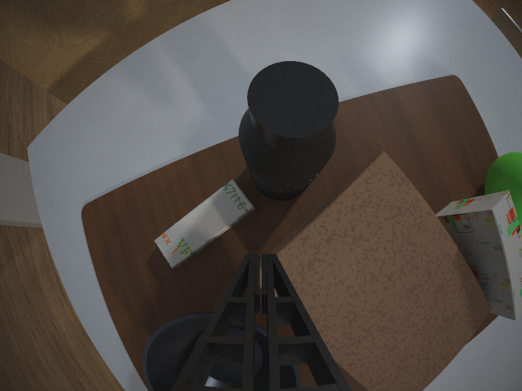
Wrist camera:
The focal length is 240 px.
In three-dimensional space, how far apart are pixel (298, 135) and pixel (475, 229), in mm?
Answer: ~147 millimetres
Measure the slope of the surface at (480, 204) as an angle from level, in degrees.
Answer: ~90 degrees
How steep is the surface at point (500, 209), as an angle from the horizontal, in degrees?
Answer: ~1 degree
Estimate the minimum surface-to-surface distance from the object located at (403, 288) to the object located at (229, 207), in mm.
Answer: ~29 millimetres
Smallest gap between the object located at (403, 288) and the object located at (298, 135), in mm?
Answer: ~15 millimetres
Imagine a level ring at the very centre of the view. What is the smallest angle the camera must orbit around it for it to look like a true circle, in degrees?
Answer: ~8 degrees
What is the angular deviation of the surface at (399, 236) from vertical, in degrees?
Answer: ~90 degrees
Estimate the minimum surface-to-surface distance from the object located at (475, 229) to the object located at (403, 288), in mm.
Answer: ~4 millimetres
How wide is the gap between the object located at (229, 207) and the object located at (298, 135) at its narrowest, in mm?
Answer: ~10 millimetres
